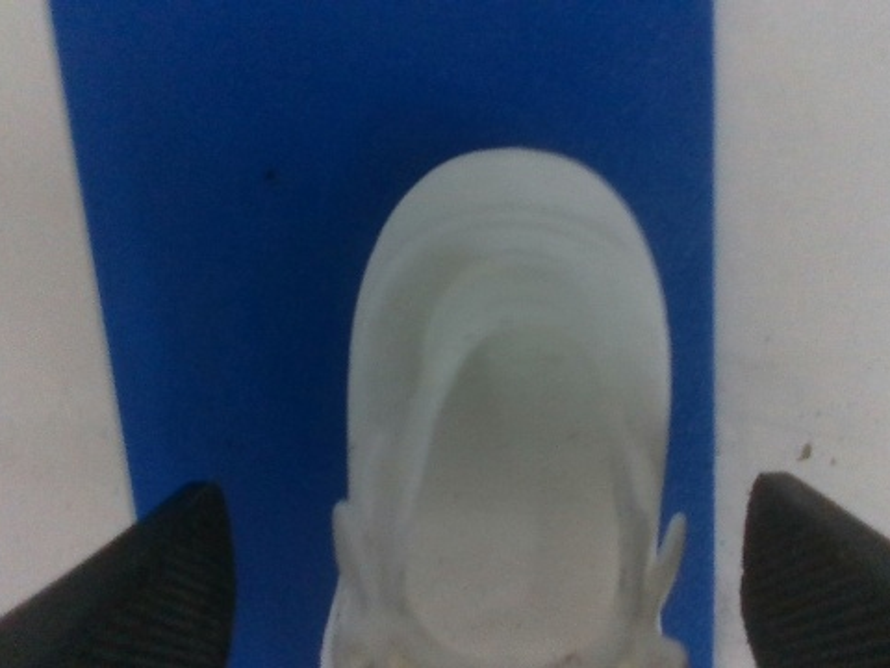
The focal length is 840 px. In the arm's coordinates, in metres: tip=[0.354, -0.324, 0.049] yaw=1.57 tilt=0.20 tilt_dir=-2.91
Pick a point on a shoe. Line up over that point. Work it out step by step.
Shoe: pixel (503, 427)
Going straight down, the gripper lands at: (494, 508)
Error right in the picture ≈ 0.002 m
Error up in the picture ≈ 0.013 m
Picture right, in the arm's axes = (cos(yaw), sin(yaw)) = (cos(1.57), sin(1.57)) = (0.001, 1.000)
Picture up, in the arm's axes = (-sin(yaw), cos(yaw)) = (-1.000, 0.001)
Move = error right * picture right + error up * picture up = 0.002 * (0.001, 1.000) + 0.013 * (-1.000, 0.001) = (-0.013, 0.002) m
New position = tip + move = (0.354, -0.324) + (-0.013, 0.002) = (0.341, -0.322) m
Length of the move = sqrt((-0.013)^2 + 0.002^2) = 0.013 m
Lined up already (within 0.02 m)? 0.013 < 0.02, so yes
